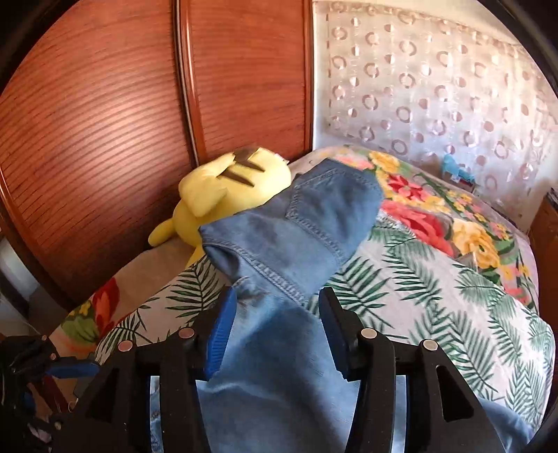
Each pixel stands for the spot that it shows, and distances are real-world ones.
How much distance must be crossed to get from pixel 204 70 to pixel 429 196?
3.567 feet

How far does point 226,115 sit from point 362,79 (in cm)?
139.8

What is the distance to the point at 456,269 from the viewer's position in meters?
0.274

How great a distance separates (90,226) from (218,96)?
1.876 ft

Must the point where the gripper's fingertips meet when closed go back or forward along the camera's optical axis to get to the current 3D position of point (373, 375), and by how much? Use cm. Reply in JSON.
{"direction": "back", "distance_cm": 7.4}

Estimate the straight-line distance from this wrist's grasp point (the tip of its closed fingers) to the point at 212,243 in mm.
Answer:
153

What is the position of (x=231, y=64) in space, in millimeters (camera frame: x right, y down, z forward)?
(-155, -589, 564)

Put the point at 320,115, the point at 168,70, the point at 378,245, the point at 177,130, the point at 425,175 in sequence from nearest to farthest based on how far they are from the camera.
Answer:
the point at 378,245 < the point at 168,70 < the point at 177,130 < the point at 425,175 < the point at 320,115

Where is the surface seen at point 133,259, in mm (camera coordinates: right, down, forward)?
(-468, 71, 608)

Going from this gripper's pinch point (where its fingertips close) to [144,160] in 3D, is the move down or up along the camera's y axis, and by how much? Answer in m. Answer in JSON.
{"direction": "up", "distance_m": 0.261}

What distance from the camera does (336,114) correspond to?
5.603 ft

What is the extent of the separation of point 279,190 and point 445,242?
0.665 meters

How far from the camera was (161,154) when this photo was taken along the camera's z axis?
0.564 m

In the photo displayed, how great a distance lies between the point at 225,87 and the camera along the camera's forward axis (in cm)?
60.2

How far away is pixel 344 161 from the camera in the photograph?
3.454 ft

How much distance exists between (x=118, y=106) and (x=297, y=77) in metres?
0.785

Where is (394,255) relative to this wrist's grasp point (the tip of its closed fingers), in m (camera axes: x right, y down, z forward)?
(0.181, -0.009, 0.178)

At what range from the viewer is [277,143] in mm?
937

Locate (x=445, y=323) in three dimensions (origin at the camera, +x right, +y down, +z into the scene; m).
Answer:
(0.228, 0.116, 0.216)

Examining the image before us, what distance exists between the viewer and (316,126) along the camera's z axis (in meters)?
1.927

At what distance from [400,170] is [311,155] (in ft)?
1.652

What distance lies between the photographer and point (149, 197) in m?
0.597

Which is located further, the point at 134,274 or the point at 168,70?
the point at 134,274

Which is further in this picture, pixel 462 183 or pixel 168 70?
pixel 462 183

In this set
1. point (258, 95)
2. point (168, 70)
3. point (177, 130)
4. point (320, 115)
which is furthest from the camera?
point (320, 115)

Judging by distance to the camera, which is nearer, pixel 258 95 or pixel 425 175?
pixel 258 95

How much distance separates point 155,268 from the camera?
58.7 centimetres
